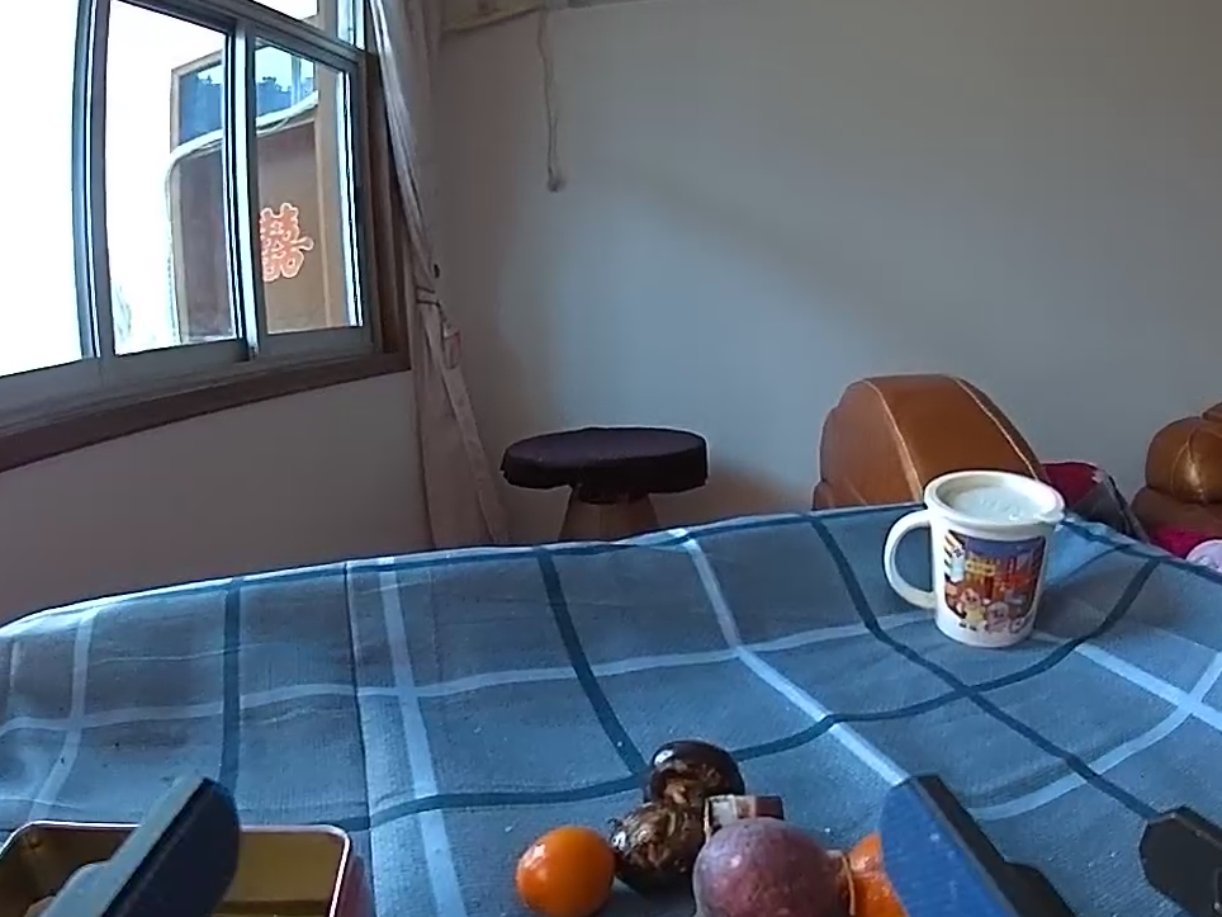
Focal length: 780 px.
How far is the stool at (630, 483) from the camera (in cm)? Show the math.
True size: about 55.1 cm
Opposite edges: (510, 483), (704, 483)
Apparent size = 704 - 510 = 194 px
Distance from the camera = focal length * true size / apparent size = 780 * 55.1 / 194 = 221.5 cm
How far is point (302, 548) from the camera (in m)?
1.916
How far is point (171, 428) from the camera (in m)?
1.443
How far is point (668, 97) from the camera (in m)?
2.222
